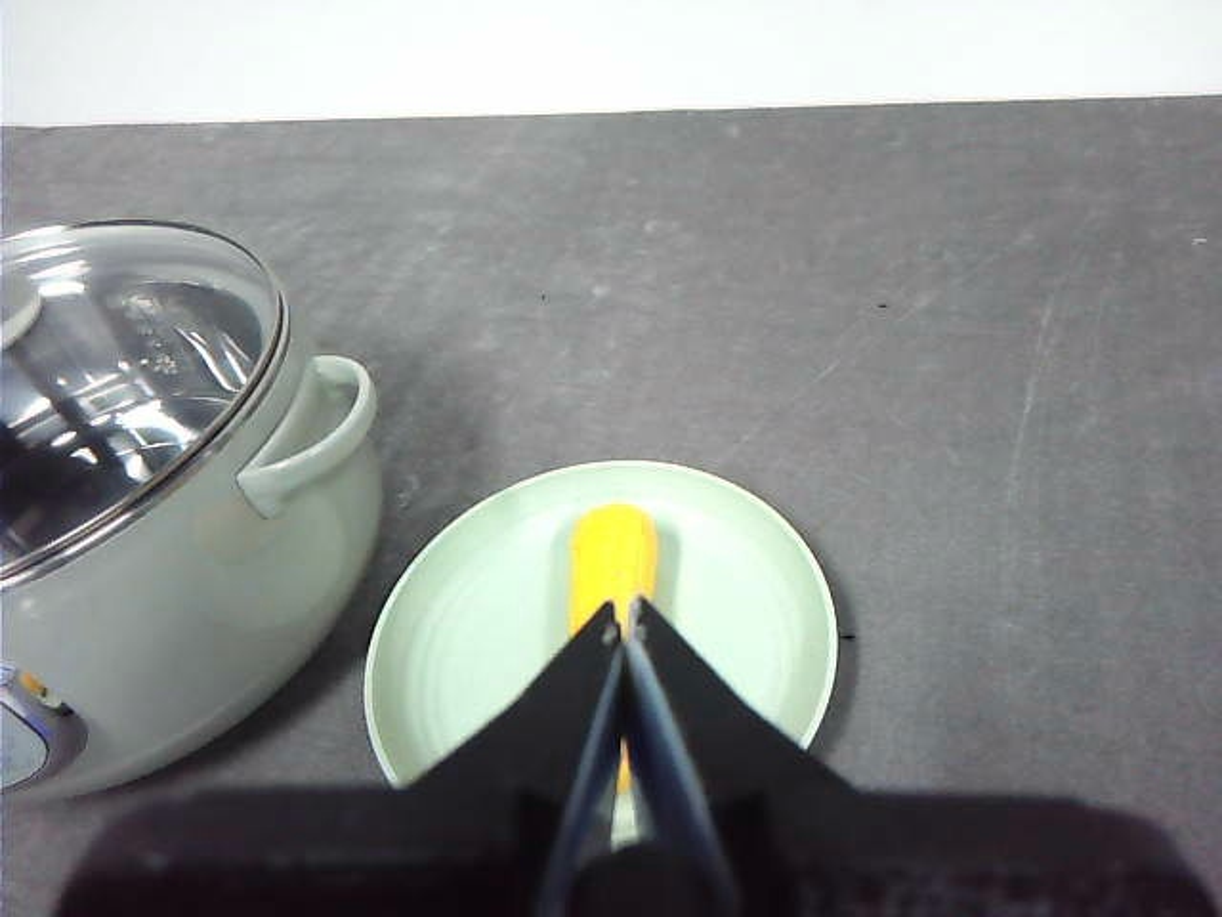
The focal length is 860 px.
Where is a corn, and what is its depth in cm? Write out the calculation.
Location: (615, 554)
Edge pixels: (570, 568), (654, 570)
Apparent size = sqrt((654 - 570)^2 + (570 - 568)^2) = 84 px
True size: about 3.7 cm
Distance = focal length * true size / apparent size = 860 * 3.7 / 84 = 37.9 cm
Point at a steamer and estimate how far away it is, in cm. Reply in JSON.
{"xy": [132, 554], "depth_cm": 29.6}
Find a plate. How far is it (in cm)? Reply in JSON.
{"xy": [459, 640], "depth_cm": 39.4}
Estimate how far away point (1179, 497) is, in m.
0.403
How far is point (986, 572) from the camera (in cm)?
38.8
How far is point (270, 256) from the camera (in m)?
0.680
